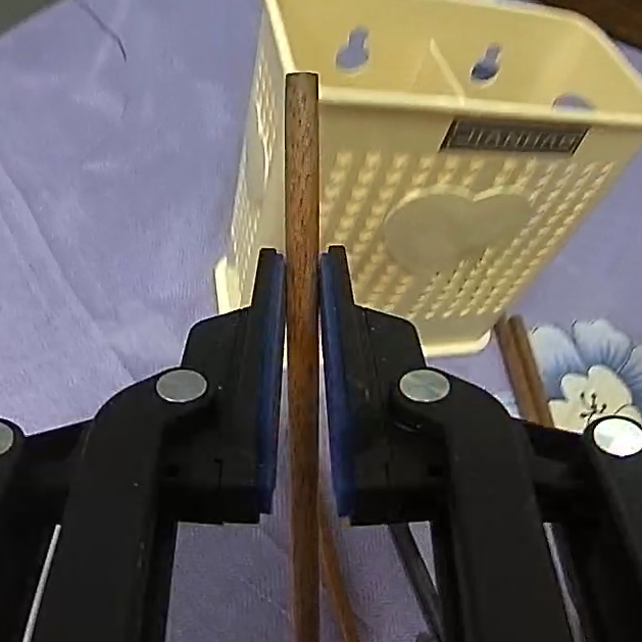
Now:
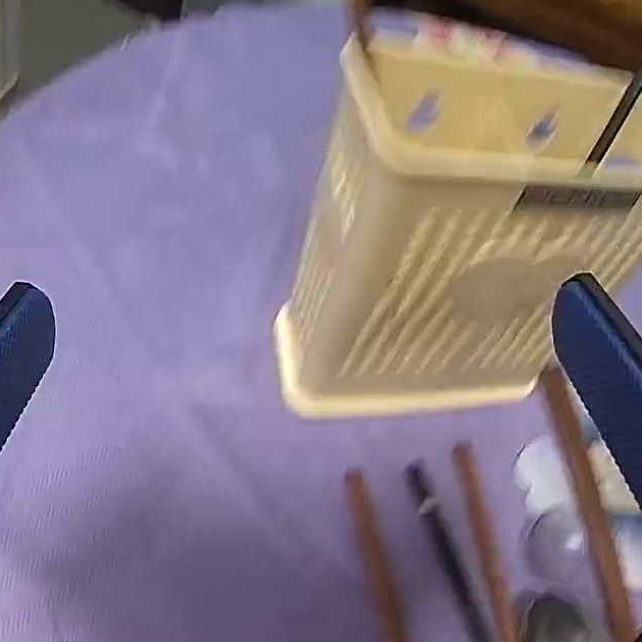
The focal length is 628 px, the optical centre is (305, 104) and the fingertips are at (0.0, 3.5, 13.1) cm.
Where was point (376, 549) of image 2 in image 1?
[314, 509]
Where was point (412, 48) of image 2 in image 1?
out of view
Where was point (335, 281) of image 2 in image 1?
[260, 222]
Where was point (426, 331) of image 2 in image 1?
[361, 277]
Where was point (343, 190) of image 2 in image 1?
[264, 125]
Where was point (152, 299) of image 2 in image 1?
[90, 252]
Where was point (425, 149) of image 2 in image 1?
[353, 87]
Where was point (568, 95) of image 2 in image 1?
[504, 29]
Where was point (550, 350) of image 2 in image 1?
[503, 300]
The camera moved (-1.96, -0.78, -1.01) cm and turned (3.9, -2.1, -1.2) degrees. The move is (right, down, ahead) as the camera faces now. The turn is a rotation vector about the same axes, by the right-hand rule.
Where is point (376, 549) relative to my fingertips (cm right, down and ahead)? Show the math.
Same point in image 1: (314, 509)
Lens distortion: too large to triangulate
Depth ≈ 20.6 cm
Right of the camera ≈ 2.9 cm
Down from the camera ≈ 18.0 cm
Offset = (right, down, depth) − fingertips = (2.9, 18.0, 20.6) − (0.0, 3.5, 13.1) = (2.9, 14.5, 7.5) cm
Between the fingers? no
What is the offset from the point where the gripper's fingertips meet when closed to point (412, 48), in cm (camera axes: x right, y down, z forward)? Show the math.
Same point in image 1: out of view, so can't triangulate
Depth ≈ 23.6 cm
Right of the camera = (x − centre x) × depth / focal length = (412 − 305) × 23.6 / 628 = 4.0 cm
Down from the camera = (y − centre y) × depth / focal length = (48 − 104) × 23.6 / 628 = -2.1 cm
Offset = (right, down, depth) − fingertips = (4.0, -2.1, 23.6) − (0.0, 3.5, 13.1) = (4.0, -5.6, 10.5) cm
Between the fingers? no
